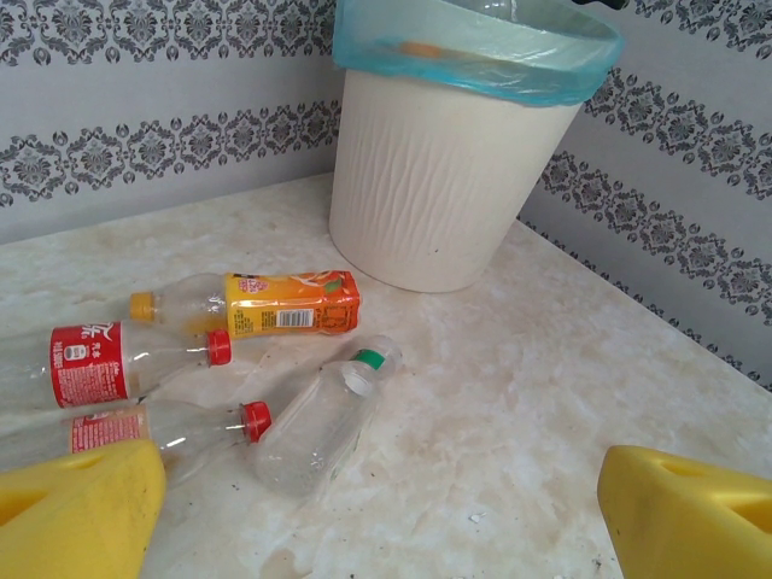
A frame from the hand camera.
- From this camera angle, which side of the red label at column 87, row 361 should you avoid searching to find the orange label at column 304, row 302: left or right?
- left
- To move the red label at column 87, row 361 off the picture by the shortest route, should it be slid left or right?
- left
